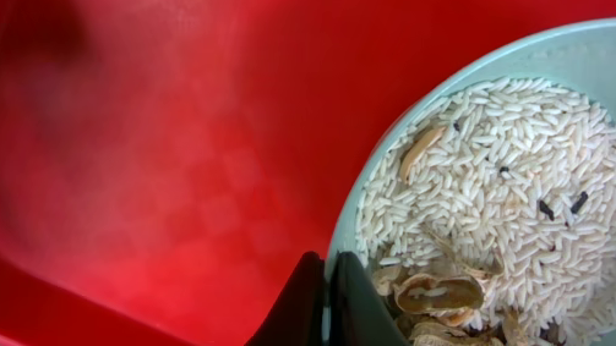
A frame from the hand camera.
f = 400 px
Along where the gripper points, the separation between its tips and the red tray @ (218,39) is 47 millimeters.
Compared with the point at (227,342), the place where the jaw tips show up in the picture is higher.
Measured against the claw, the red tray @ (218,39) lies left.
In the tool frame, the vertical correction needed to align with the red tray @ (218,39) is 45 millimeters up.
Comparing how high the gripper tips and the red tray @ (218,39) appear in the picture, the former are lower.
